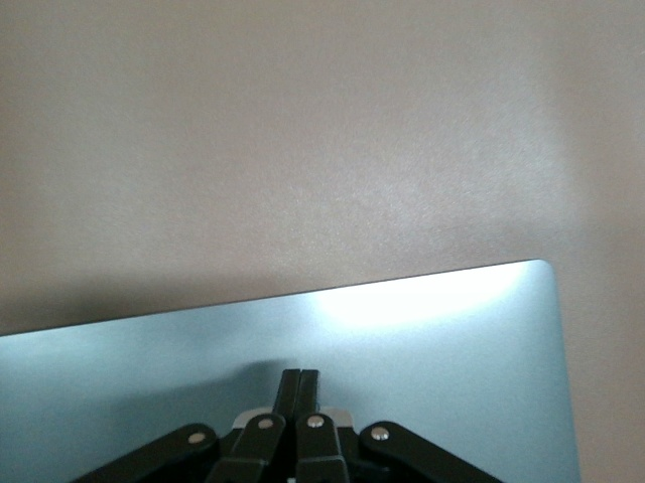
> How far from the camera would you say the spot at pixel (x=503, y=374) is?
21.6 cm.
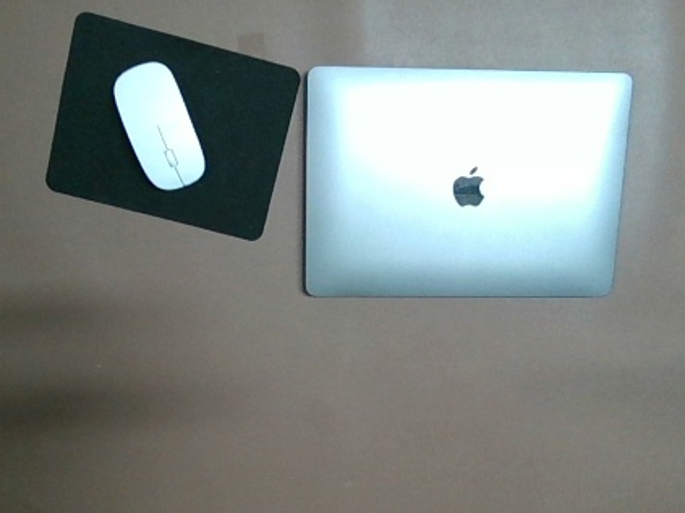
> How far from the camera would you say the spot at pixel (x=460, y=251) is?
61.4 cm.
